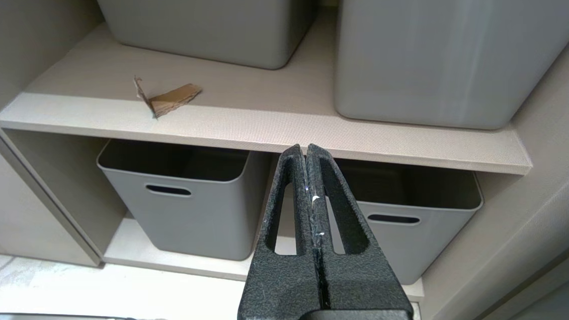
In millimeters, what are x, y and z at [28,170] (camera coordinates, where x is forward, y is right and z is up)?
(507, -410, -17)

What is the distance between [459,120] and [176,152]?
0.60 m

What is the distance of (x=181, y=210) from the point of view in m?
0.58

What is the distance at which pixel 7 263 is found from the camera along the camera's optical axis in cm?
73.2

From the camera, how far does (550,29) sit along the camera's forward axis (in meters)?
0.33

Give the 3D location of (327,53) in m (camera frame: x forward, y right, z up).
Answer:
(0.573, 0.074, 0.186)

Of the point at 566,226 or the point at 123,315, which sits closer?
the point at 566,226

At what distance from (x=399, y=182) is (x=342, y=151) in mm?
481

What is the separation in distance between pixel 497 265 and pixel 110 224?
30.05 inches

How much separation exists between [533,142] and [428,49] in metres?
0.19

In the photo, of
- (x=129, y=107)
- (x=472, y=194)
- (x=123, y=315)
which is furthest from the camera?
(x=123, y=315)

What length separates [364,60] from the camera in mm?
375

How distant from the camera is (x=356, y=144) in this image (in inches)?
16.57

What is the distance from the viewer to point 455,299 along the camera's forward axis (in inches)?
23.40

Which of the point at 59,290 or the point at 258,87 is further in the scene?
the point at 59,290

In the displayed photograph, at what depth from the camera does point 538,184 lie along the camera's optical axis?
0.41 meters

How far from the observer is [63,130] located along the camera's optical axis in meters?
0.44

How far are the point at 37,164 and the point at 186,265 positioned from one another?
1.180 feet

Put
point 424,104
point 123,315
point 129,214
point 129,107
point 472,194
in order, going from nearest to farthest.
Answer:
point 424,104 → point 129,107 → point 472,194 → point 123,315 → point 129,214

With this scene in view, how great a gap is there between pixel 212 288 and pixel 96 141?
1.307 ft

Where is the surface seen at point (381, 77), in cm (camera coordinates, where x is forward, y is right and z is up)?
(38.9, 11.5, 9.8)

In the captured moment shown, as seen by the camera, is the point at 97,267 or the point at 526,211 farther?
the point at 97,267

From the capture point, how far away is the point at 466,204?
53.5 centimetres
